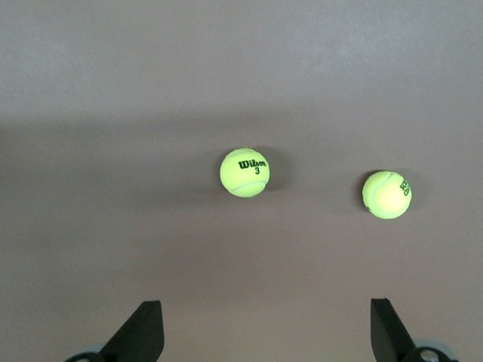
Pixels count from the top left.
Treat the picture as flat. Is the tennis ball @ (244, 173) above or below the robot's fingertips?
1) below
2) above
2) above
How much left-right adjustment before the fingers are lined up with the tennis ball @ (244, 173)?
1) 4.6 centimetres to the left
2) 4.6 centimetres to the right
1) 4.6 centimetres to the left
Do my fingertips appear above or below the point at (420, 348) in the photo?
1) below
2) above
2) above
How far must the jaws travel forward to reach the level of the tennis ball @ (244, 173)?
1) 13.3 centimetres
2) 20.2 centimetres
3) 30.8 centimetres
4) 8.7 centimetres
3) 30.8 centimetres
